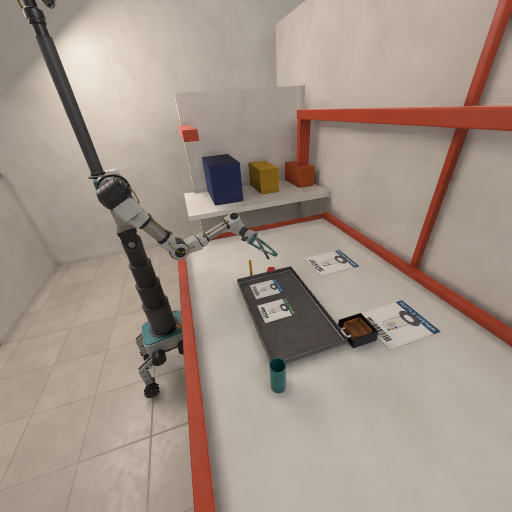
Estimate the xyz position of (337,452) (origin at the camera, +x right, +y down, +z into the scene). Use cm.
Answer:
(25.0, 60.4, 73.5)

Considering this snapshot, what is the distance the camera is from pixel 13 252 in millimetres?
2529

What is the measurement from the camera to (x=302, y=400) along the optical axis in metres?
0.869

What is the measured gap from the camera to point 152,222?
1127 mm

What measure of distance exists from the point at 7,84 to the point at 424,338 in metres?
3.919

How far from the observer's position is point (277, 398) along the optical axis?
0.881 m

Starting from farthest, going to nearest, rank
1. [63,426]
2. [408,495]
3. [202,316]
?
[63,426], [202,316], [408,495]

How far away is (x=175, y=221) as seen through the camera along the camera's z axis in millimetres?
3439

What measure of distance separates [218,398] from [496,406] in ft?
3.155

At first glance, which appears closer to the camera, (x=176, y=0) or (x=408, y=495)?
(x=408, y=495)

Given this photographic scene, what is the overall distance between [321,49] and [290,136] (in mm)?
669

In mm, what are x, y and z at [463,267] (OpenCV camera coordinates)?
(1020, 57, 1175)

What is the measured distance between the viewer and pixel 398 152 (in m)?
1.384

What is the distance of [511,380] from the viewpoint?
34.71 inches

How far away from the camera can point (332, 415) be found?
822 mm

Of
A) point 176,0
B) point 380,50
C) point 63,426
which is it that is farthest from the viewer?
point 176,0

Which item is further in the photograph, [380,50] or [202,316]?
[380,50]

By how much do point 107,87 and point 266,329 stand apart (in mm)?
3001

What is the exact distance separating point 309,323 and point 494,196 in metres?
0.948

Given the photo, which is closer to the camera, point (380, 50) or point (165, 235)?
point (165, 235)

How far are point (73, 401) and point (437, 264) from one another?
2.502 metres

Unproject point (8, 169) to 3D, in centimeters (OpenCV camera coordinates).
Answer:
(-269.5, -94.2, 260.4)

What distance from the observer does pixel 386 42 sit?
1310mm
